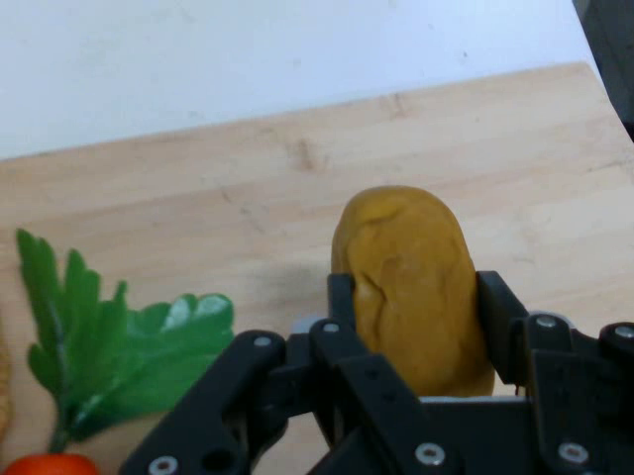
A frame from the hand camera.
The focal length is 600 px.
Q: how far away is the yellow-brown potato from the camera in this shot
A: roughly 17.8cm
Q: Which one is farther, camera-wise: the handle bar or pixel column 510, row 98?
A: This photo doesn't show any handle bar.
